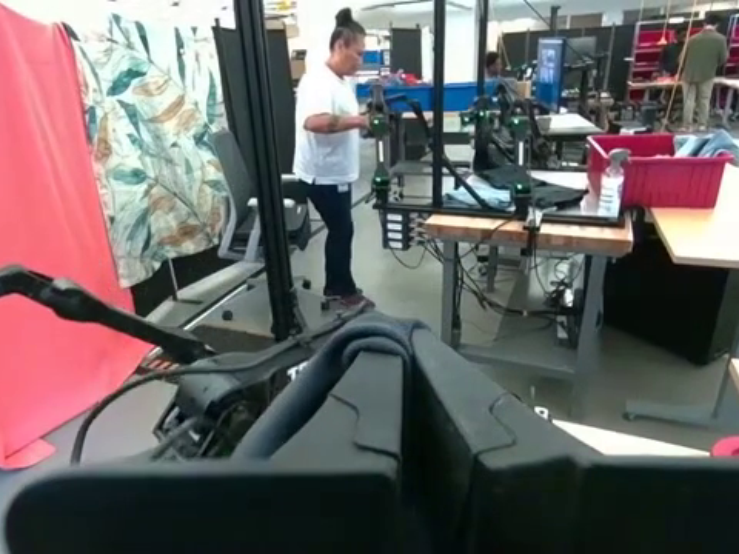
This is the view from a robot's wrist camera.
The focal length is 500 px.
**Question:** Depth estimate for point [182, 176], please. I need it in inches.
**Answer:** 137.7 inches.

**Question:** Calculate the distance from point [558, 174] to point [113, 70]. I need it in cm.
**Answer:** 263.7 centimetres.

